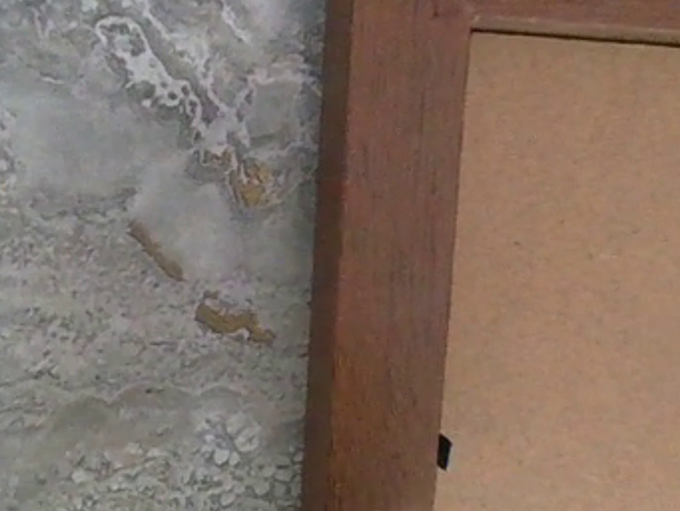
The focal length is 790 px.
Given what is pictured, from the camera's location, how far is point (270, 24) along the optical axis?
0.108 m

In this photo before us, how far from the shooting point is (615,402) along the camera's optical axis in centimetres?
12.3

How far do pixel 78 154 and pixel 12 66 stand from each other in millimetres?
14

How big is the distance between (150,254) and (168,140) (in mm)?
16

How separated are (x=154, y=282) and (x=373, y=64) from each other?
4.2 cm

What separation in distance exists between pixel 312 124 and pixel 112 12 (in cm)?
3.1

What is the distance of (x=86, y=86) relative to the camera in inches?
4.07

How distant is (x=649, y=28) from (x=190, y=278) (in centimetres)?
7.0

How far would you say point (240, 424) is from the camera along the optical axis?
0.113 m

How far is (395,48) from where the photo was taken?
3.92 inches

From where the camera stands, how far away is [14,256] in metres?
0.104

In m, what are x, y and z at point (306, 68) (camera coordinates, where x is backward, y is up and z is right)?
(-0.110, 0.026, -0.005)

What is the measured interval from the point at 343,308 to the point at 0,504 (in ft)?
0.187

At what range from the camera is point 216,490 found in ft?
0.373

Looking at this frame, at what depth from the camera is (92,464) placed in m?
0.109

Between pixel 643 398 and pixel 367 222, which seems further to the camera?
pixel 643 398

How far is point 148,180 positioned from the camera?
107 mm

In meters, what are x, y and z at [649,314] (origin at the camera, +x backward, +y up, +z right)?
(-0.123, -0.009, 0.046)

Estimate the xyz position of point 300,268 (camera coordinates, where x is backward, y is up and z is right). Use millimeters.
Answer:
(-113, -2, -6)
